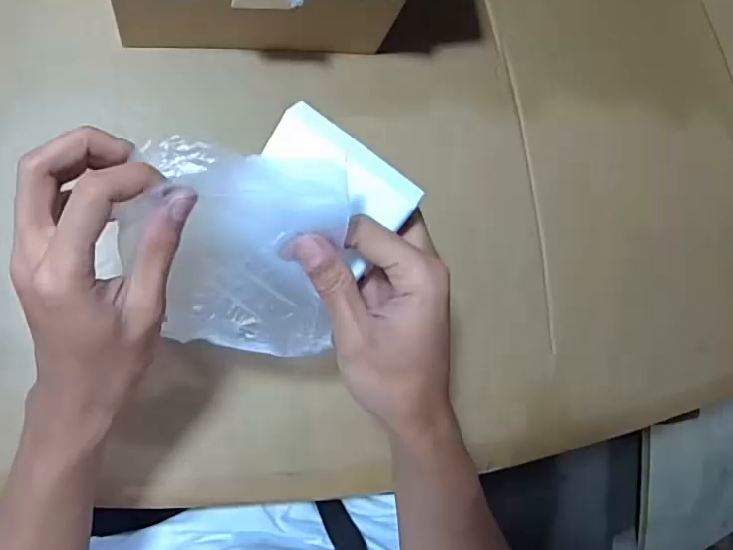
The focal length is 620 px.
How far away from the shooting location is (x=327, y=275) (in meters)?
0.31

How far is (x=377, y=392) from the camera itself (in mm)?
322

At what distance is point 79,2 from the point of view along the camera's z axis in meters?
0.43

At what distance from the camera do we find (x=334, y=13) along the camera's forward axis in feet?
1.56

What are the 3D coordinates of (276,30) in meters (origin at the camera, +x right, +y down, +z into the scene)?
(-0.067, -0.196, 0.466)

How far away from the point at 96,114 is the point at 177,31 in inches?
3.73

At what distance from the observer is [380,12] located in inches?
19.06

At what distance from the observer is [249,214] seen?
0.993ft

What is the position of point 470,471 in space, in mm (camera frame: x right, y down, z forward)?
(68, 117, 354)

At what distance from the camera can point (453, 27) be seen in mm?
525

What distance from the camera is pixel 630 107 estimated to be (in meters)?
0.56

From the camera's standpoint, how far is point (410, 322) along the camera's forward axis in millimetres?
309

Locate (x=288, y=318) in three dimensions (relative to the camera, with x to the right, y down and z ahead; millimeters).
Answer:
(-43, 24, 341)
